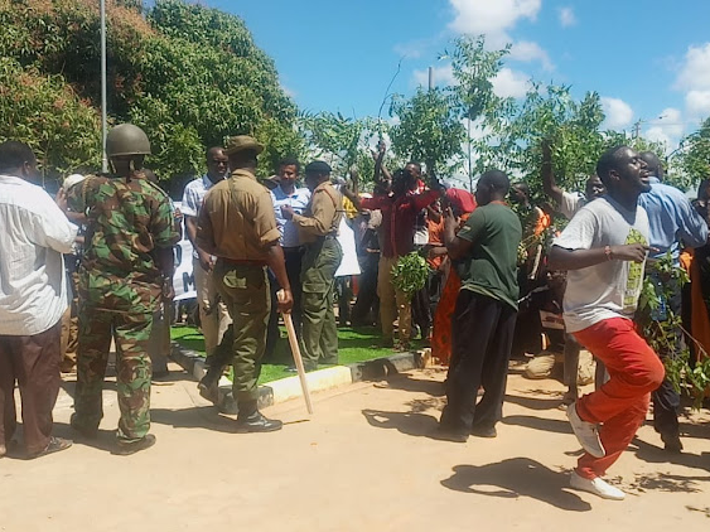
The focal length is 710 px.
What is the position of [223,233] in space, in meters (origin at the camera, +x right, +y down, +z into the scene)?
(-0.97, -0.24, 5.30)

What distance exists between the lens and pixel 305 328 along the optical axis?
709 cm

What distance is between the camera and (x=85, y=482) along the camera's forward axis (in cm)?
425

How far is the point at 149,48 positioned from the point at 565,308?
19.1 meters

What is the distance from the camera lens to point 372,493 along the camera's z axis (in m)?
4.12

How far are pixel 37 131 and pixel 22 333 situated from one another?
39.0ft

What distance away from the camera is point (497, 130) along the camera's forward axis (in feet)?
22.3

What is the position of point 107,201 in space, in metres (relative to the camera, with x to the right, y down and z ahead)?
(-1.66, -0.44, 4.83)

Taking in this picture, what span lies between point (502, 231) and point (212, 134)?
1591cm

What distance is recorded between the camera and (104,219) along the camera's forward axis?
4836 mm

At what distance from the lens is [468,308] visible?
17.4 ft

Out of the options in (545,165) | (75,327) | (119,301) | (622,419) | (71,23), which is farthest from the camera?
(71,23)

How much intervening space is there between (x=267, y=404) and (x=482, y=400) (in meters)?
1.83

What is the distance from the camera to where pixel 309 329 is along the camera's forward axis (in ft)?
23.2

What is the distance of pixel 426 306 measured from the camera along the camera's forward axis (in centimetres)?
910

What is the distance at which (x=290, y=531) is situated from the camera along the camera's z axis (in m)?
3.60

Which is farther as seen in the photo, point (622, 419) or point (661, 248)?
point (661, 248)

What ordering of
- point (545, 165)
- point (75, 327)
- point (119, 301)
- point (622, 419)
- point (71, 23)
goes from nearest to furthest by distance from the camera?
point (622, 419) < point (119, 301) < point (545, 165) < point (75, 327) < point (71, 23)

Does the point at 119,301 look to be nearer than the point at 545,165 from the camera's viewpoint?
Yes

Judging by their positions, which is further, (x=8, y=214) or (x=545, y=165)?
(x=545, y=165)

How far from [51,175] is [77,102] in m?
3.41

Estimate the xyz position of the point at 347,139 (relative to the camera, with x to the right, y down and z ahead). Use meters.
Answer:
(-0.09, -1.53, 8.57)

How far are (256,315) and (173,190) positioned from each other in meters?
15.0
